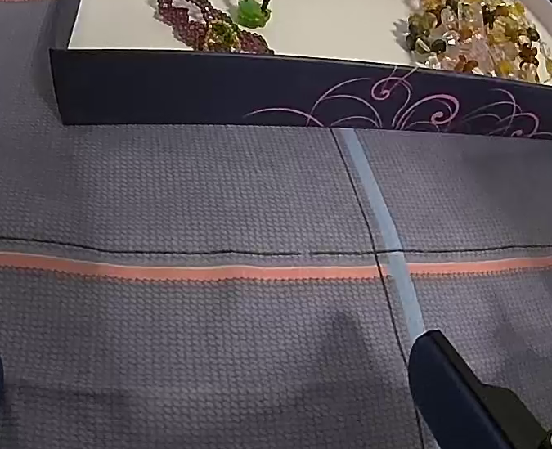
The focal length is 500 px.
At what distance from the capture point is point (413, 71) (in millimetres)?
167

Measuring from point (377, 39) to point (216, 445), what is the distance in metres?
0.19

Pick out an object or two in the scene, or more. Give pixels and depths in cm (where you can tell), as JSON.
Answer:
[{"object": "purple bedspread", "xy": [119, 193], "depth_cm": 14.9}, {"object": "purple bead bracelet", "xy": [201, 21]}, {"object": "dark blue tray", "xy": [330, 95], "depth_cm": 17.1}, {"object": "green ornament", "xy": [249, 7], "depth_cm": 21.0}]

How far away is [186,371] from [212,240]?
41 millimetres

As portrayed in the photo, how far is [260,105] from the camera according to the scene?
0.559 ft

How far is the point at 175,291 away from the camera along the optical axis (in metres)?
0.13

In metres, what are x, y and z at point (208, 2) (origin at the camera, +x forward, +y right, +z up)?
(0.208, -0.028, 0.099)

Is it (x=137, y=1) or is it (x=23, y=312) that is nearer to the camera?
(x=23, y=312)

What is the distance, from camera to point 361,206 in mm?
166

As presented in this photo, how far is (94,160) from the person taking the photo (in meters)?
0.15

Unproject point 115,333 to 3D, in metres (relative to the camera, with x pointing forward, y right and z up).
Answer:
(0.123, -0.041, -0.028)

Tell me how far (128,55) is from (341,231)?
0.282 ft

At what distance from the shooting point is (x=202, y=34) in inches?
7.92

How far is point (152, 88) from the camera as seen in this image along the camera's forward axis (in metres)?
0.16

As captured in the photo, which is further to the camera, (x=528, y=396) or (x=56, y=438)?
(x=528, y=396)

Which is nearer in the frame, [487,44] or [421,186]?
[421,186]

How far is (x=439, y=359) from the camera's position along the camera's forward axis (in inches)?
3.90

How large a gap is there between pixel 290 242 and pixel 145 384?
0.200ft
